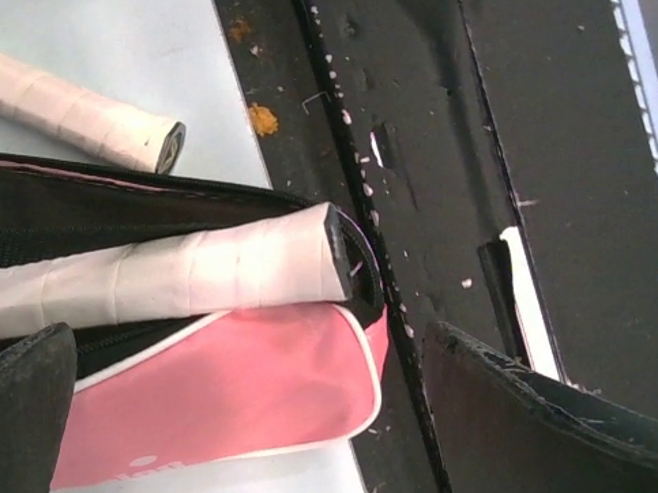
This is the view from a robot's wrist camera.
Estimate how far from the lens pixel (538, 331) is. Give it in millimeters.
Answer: 273 mm
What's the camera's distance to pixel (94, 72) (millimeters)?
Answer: 265 mm
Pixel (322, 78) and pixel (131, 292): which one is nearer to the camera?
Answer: pixel (131, 292)
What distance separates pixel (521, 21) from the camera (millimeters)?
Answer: 261 mm
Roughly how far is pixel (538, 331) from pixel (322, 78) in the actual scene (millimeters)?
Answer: 149 mm
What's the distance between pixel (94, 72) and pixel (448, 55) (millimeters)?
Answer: 161 mm
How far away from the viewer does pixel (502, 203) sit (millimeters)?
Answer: 269 mm
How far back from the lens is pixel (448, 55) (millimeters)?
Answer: 263 mm
